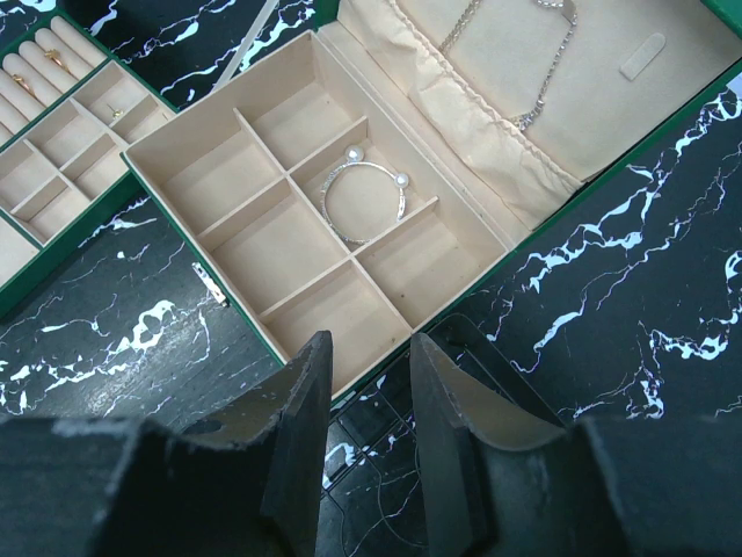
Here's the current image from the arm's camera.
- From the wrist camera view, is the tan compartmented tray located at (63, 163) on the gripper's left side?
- yes
